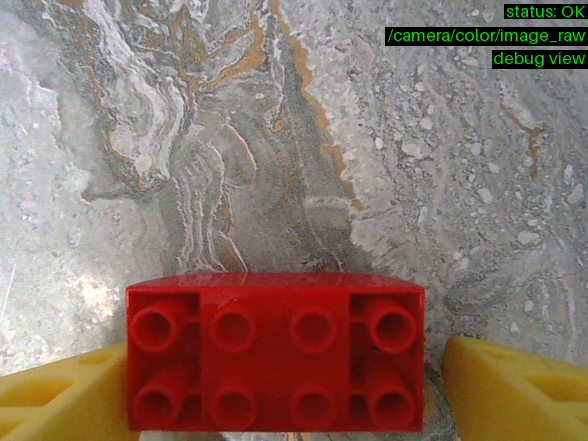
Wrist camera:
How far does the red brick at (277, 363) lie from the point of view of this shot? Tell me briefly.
Depth: 7.0 cm.
